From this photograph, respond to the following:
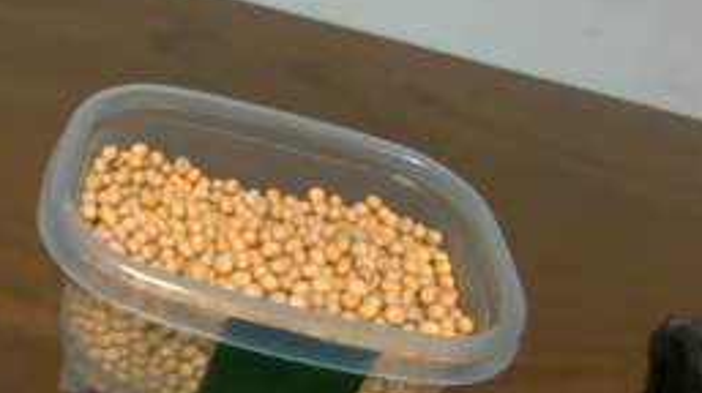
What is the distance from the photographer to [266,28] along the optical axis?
586mm

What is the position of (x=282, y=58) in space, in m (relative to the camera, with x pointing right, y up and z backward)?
(-0.044, 0.087, -0.555)

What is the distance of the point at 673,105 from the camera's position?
2.318ft

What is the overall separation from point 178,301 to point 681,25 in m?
0.52

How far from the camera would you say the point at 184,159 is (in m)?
0.34

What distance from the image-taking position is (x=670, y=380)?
96mm

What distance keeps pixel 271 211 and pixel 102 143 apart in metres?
0.07

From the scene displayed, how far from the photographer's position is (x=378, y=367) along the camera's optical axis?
0.881 feet

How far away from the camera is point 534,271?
45.7 cm

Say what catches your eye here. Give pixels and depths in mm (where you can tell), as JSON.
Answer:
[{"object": "beans", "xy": [269, 238], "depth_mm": 313}, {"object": "clear tub", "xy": [493, 312]}]

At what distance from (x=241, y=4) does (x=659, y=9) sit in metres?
0.29

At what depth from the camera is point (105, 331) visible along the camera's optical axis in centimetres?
27.0

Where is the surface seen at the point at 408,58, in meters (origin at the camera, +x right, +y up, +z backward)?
(0.037, 0.095, -0.620)

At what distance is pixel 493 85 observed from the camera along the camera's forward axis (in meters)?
0.63

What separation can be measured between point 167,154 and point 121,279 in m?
0.10

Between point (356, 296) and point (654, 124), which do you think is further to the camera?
point (654, 124)

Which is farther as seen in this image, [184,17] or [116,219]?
[184,17]
